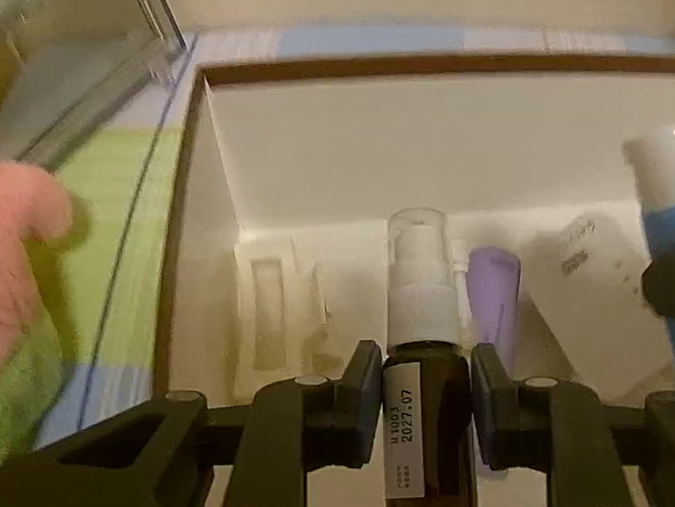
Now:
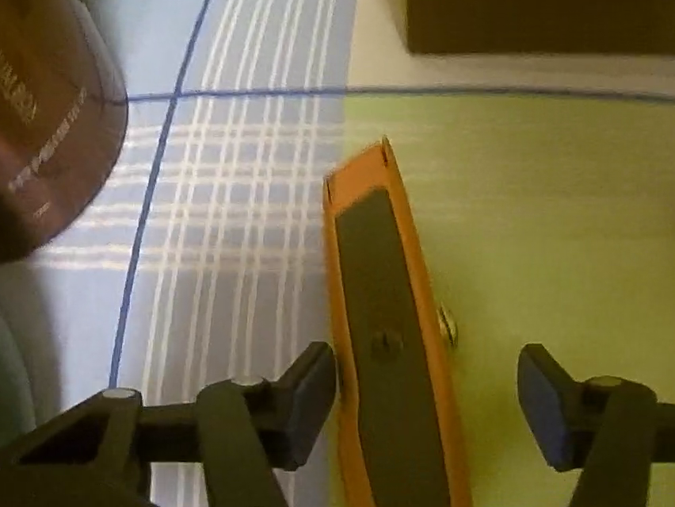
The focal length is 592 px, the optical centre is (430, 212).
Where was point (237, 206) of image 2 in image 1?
out of view
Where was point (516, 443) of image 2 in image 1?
out of view
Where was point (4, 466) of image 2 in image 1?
on the gripper
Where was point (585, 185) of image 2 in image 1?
out of view
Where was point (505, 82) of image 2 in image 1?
out of view
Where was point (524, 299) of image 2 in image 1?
out of view
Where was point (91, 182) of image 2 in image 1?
out of view
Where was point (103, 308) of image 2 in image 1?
out of view
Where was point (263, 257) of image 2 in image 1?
out of view
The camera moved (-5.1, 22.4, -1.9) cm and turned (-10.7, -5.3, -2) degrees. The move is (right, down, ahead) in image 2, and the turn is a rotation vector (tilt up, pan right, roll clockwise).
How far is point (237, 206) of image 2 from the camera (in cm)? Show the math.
Same point in image 1: out of view, so can't triangulate
Estimated depth: about 20.5 cm
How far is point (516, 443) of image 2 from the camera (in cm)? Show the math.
Same point in image 1: out of view, so can't triangulate
Estimated depth: about 16.8 cm
